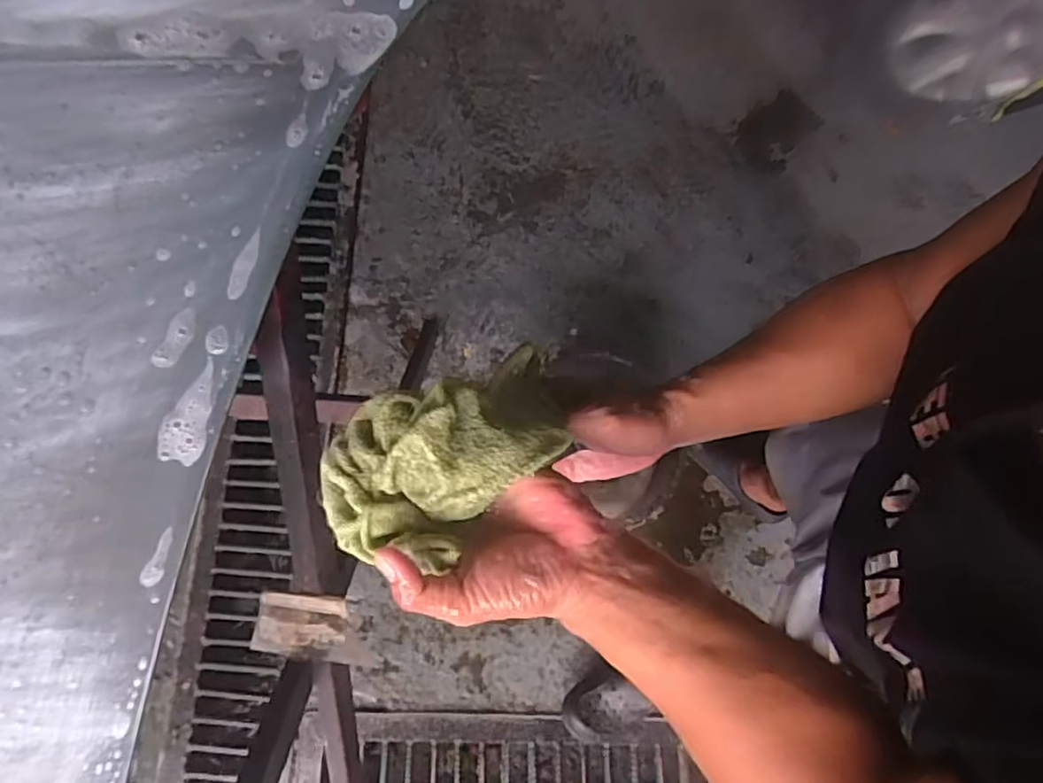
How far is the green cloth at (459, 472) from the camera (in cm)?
37.6
